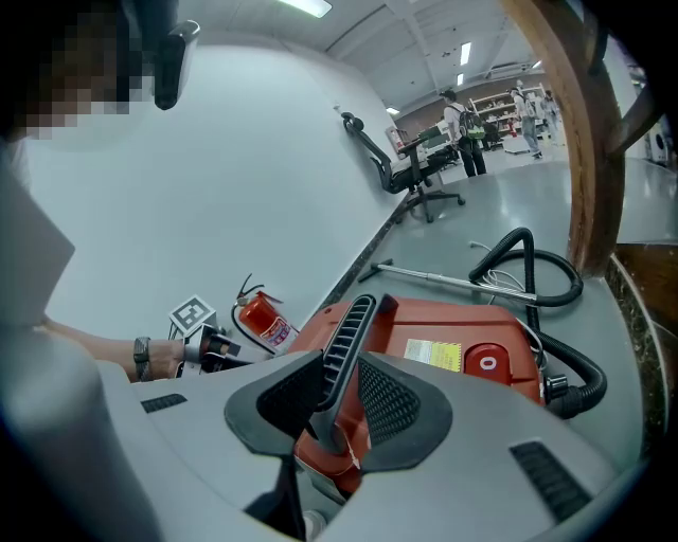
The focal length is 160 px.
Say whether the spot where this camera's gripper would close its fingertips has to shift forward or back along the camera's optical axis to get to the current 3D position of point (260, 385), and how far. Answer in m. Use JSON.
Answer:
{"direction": "back", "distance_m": 0.046}

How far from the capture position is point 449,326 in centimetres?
12.2

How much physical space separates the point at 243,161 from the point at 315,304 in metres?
0.826

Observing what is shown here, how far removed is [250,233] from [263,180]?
28.8cm

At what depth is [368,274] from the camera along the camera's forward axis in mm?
1012

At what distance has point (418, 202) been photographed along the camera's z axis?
1.364m

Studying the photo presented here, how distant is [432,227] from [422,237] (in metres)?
0.160

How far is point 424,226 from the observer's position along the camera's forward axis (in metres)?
1.198

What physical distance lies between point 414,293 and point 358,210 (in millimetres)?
790

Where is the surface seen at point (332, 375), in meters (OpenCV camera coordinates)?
(-0.006, 0.074, 0.102)

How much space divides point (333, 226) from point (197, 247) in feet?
2.430

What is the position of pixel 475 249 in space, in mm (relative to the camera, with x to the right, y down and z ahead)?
(721, -121, 707)

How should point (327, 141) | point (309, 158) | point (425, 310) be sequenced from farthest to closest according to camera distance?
point (327, 141)
point (309, 158)
point (425, 310)

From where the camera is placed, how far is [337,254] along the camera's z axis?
3.304 feet

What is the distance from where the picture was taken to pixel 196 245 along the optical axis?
48.5 cm

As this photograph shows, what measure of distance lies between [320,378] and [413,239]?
120.6cm

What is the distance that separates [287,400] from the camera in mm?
69

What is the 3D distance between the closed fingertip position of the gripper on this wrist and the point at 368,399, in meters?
0.044

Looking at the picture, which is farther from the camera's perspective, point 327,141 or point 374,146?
point 374,146

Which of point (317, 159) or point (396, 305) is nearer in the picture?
point (396, 305)

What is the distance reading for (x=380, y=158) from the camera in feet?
3.765

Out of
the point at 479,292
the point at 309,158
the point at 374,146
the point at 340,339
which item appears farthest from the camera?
the point at 374,146

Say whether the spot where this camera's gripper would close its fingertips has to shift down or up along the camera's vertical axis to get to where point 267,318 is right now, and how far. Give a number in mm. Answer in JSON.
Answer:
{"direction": "down", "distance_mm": 120}

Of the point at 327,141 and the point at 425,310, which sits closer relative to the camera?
the point at 425,310

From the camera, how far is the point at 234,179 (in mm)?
587

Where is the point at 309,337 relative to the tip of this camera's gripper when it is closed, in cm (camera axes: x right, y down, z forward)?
(-2.7, 1.8, 5.8)

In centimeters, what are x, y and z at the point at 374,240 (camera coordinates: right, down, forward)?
(27.8, -25.8, 129.8)
